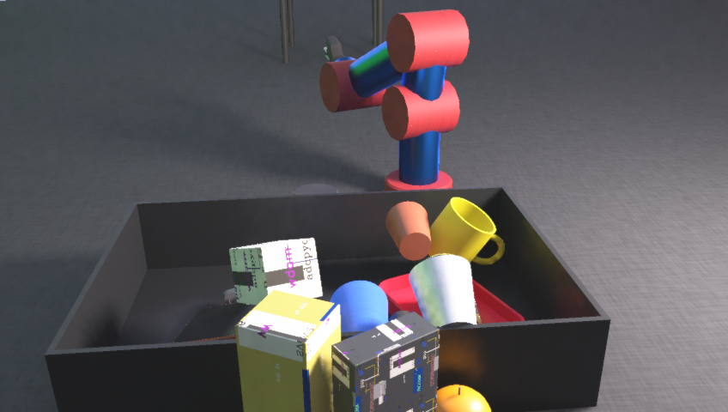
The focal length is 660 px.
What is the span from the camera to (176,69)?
256.6cm

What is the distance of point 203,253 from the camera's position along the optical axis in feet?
3.53

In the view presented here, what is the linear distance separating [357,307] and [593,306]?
0.28m

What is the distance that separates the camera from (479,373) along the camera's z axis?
0.73 m

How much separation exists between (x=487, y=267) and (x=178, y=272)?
0.50 meters

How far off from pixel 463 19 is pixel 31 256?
0.87m

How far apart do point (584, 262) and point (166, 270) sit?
68.9 cm

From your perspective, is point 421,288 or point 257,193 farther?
point 257,193

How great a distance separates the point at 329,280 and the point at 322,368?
437 mm

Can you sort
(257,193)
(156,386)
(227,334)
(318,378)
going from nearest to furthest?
(318,378) → (156,386) → (227,334) → (257,193)

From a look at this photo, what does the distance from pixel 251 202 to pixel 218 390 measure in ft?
1.30

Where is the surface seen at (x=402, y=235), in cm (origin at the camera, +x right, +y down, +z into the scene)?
(5.6, 4.3, 96.1)

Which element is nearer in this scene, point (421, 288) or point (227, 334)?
point (421, 288)

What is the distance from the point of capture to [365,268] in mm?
1074

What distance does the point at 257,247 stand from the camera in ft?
2.49

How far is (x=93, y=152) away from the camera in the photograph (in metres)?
1.64

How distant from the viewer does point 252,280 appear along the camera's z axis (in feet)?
2.57

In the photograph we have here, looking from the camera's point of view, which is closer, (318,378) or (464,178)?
(318,378)

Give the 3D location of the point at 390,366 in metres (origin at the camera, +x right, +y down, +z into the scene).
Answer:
(0.024, 0.144, 0.590)

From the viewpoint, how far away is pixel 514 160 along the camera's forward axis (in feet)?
5.10

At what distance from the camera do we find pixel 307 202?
1.06 metres

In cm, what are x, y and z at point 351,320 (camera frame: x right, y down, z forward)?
(-1.5, 14.2, 81.3)

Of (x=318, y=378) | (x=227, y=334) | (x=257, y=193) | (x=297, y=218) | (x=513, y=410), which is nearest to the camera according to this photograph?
(x=318, y=378)
